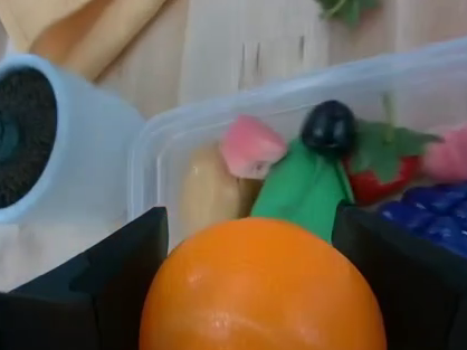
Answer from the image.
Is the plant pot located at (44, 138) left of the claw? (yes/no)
Yes.
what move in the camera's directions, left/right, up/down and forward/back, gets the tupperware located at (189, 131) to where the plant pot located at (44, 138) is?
7.6 centimeters to the left / 0.3 centimeters down / 0.7 centimeters forward.
